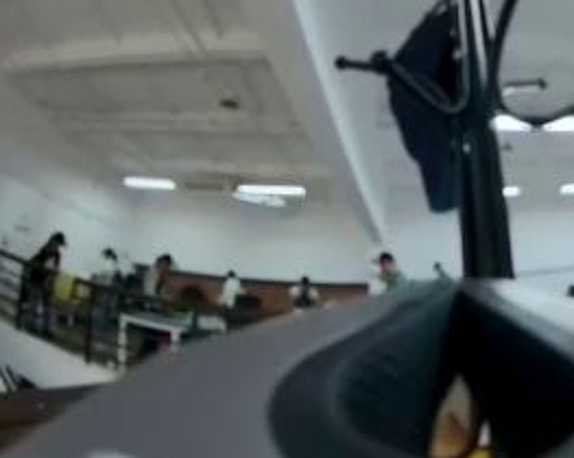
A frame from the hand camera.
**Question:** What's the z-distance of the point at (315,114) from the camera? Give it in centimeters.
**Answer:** 184.6 cm.

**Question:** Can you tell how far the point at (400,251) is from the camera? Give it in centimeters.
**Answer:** 592.7 cm.

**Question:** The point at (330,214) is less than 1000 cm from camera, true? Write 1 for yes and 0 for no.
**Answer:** 1

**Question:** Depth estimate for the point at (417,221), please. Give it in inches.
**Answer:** 233.8 in.

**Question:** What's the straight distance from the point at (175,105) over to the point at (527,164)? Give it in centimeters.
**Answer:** 568.9 cm.

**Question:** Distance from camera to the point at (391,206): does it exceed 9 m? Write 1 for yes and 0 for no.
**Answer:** 0

